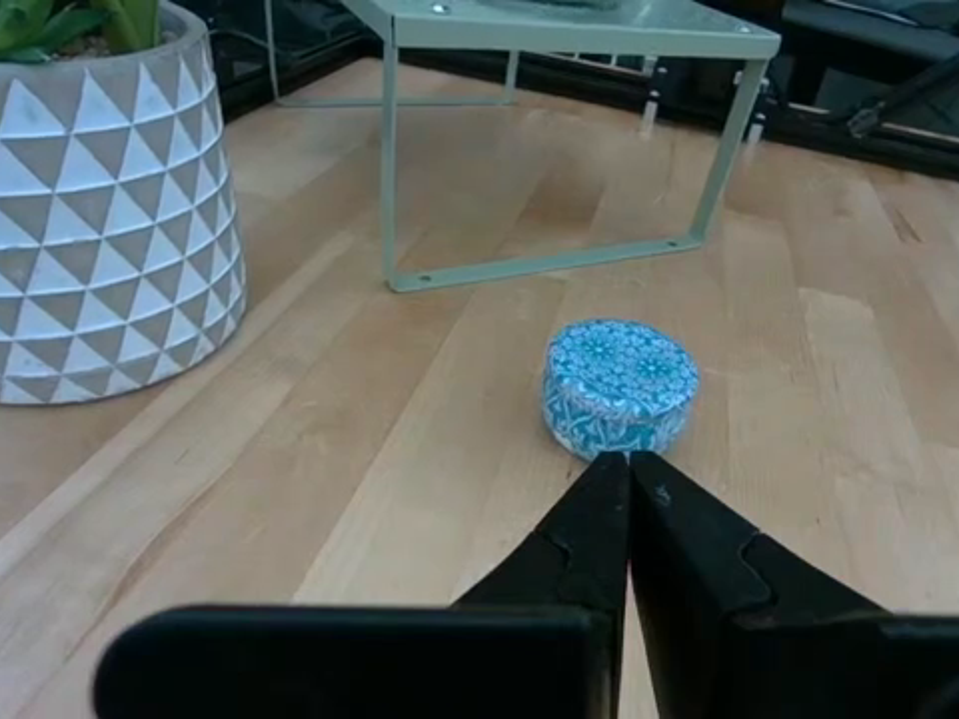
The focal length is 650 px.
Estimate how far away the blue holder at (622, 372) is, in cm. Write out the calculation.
Actual size ≈ 6.0 cm
Edges: (544, 390), (696, 390)
Apparent size = 696 − 544 = 152 px
Depth = focal length × actual size ÷ apparent size = 650 × 6.0 ÷ 152 = 25.7 cm
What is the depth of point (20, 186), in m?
0.197
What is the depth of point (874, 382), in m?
0.346
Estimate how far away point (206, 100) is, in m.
0.240
